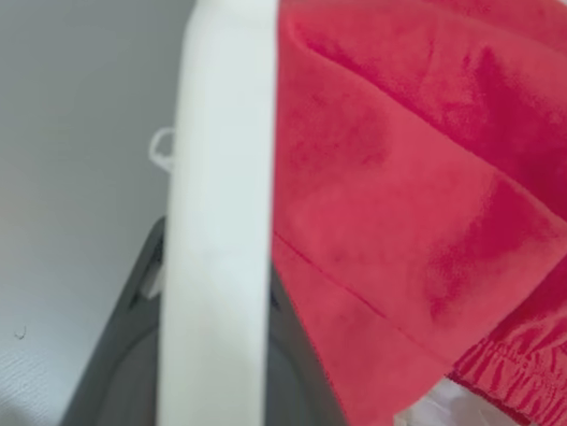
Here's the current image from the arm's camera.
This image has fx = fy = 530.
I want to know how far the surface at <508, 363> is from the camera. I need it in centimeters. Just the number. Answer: 16
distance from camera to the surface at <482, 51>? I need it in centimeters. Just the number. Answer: 15
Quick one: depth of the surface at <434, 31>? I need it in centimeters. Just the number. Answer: 14
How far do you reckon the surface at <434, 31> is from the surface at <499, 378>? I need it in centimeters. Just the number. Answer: 10
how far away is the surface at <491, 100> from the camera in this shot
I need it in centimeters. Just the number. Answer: 15
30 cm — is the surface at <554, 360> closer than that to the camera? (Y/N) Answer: Y
